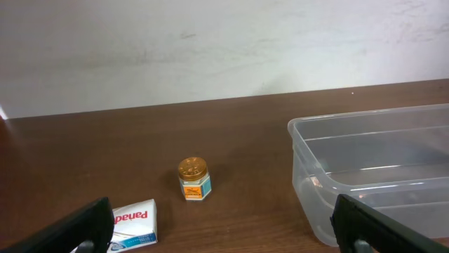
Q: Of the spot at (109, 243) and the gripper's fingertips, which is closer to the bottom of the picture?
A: the spot at (109, 243)
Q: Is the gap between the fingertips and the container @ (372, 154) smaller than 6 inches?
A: no
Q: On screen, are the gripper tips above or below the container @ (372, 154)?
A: below
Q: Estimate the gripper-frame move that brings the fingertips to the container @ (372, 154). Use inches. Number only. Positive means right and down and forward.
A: [8.3, 4.2, 8.1]
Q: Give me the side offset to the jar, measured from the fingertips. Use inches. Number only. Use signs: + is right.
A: -1.7
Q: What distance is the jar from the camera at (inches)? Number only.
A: 11.7
